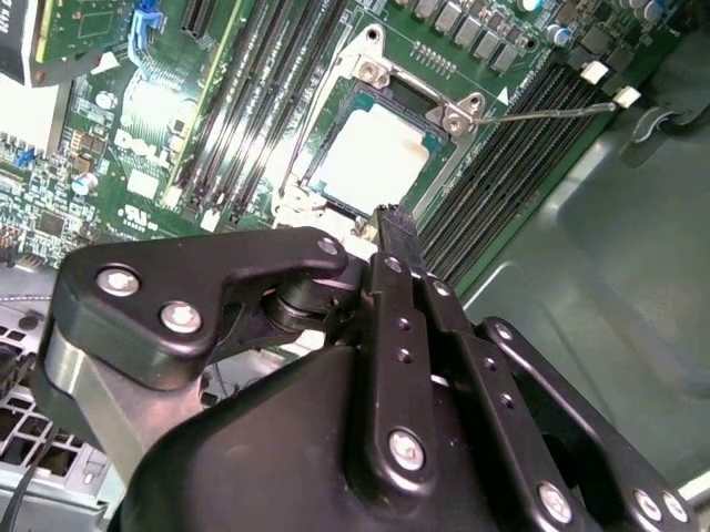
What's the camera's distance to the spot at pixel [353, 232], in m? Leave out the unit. 0.232
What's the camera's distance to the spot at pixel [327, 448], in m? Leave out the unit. 0.066
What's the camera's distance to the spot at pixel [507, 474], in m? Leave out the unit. 0.069
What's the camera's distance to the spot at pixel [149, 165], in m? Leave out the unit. 0.216
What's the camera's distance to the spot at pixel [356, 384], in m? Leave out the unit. 0.080
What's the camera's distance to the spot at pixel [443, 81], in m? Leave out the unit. 0.198
